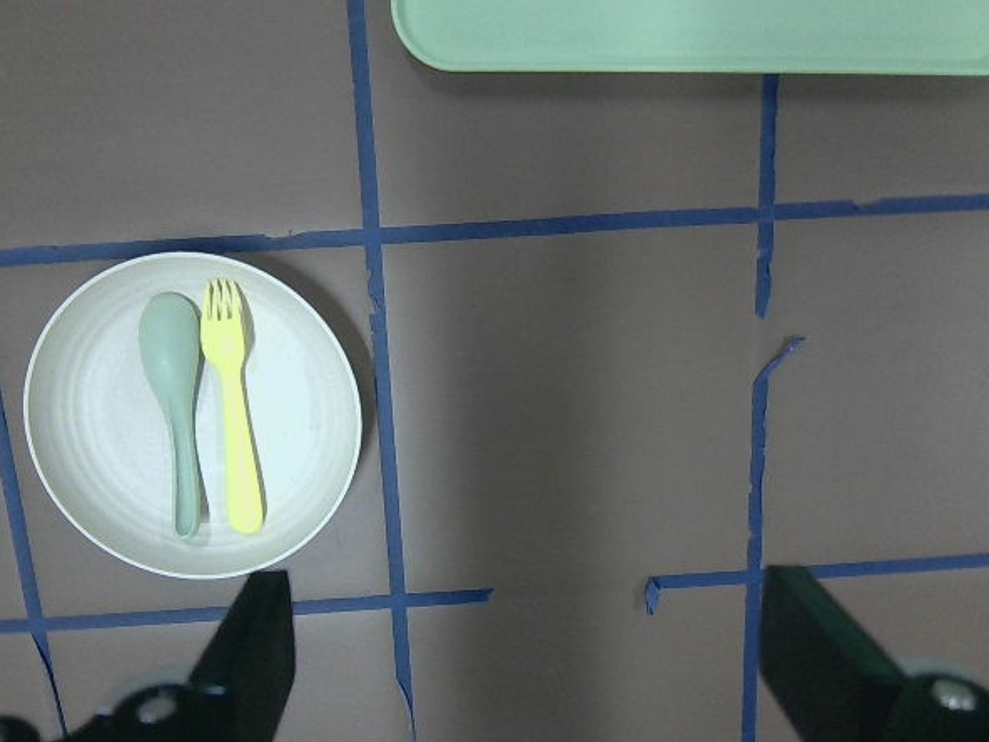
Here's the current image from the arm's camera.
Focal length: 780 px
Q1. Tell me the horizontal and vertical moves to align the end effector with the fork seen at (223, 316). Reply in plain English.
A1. It needs 16.2cm to the left and 2.3cm up.

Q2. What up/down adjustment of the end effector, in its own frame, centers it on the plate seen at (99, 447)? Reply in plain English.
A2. It's 5.8cm down.

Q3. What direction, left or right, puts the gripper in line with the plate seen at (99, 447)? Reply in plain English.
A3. I'd say left.

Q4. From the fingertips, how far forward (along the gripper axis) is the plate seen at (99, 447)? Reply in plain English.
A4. That'd be 31.5cm.

